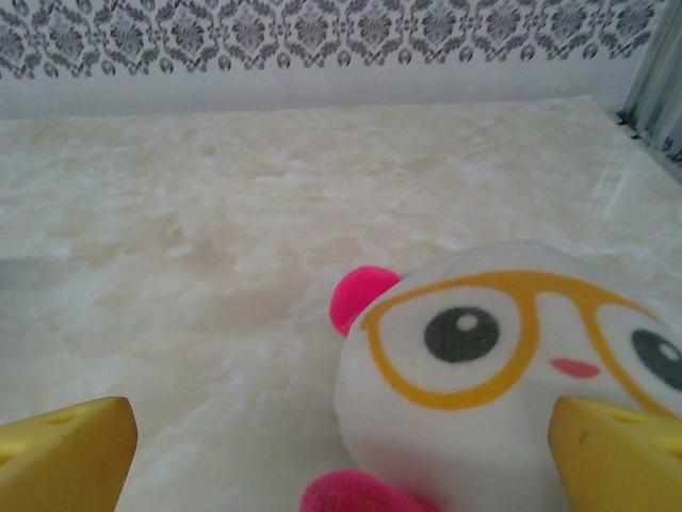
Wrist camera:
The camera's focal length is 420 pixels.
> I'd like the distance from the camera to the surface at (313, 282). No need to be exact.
25 centimetres
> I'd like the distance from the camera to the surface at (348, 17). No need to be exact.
39 centimetres
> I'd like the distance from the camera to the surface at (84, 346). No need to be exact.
22 centimetres
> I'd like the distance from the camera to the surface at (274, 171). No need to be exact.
34 centimetres
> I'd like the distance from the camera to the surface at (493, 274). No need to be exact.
14 centimetres
